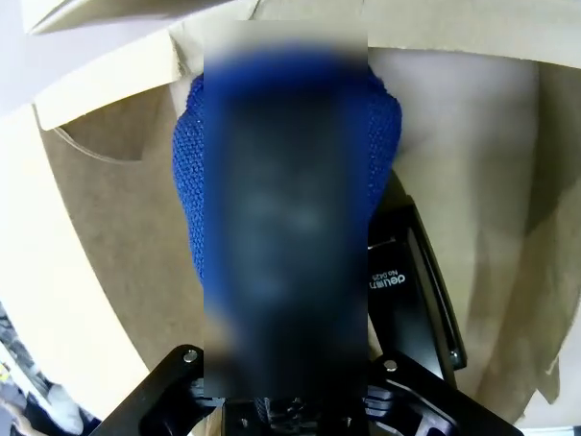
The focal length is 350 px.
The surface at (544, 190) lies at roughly 4.8 in from the camera.
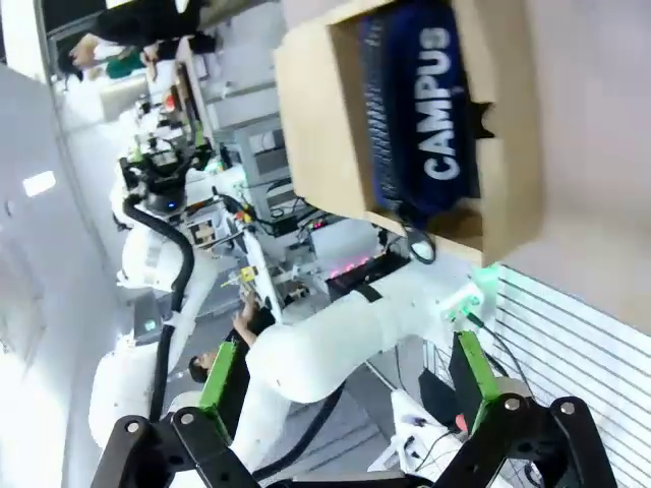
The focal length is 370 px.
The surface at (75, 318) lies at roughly 125.2 in from the camera.
